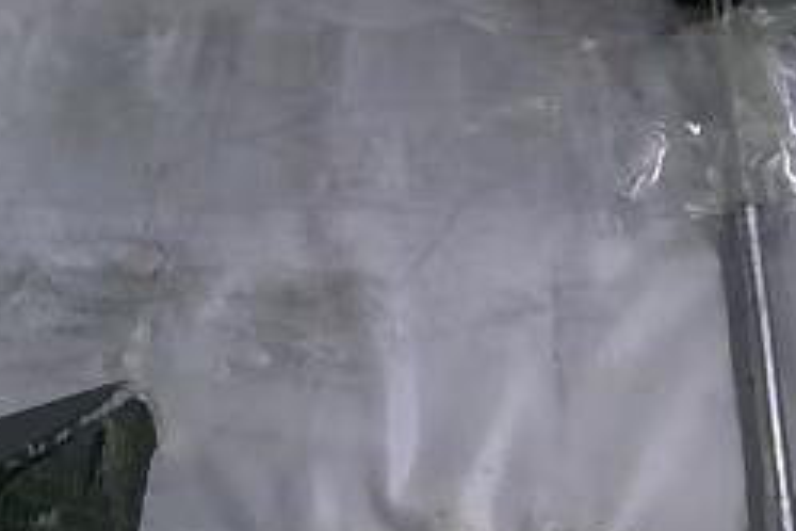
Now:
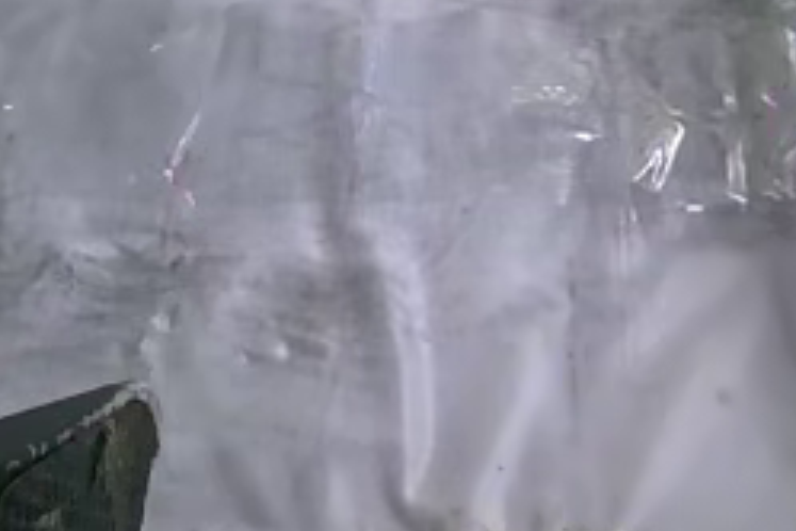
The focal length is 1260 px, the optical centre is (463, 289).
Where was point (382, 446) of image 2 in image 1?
[366, 450]
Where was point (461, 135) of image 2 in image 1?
[443, 140]
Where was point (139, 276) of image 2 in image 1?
[118, 287]
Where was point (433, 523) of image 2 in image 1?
[419, 525]
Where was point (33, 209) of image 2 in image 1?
[10, 219]
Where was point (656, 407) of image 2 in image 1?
[643, 412]
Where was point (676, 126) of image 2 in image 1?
[657, 136]
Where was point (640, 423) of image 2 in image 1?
[627, 429]
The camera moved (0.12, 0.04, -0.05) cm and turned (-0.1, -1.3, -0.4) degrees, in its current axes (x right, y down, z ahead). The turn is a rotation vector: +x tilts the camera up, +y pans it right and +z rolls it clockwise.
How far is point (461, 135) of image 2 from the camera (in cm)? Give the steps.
Same point in image 1: (443, 140)
Lens distortion: small
Without the rotation = (443, 140) rotated by (0.1, 1.3, 0.4) degrees = (473, 138)
Shift in x = 473 - 461 = 12 px
Pixels from centre = 473 - 463 = 10 px
Depth = (focal length · move right - pixels from centre · move ahead) / shift = (1260 · 0.12 - 10 · (-0.05)) / 12 = (151.2 - (-0.5)) / 12 = 151.7 / 12 = 12.6 cm
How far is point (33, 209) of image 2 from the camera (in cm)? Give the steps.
Same point in image 1: (10, 219)
Lens distortion: small
Without the rotation = (10, 219) rotated by (0.1, 1.3, 0.4) degrees = (42, 214)
Shift in x = 42 - 33 = 9 px, too small to triangulate
Depth ≈ 12.7 cm
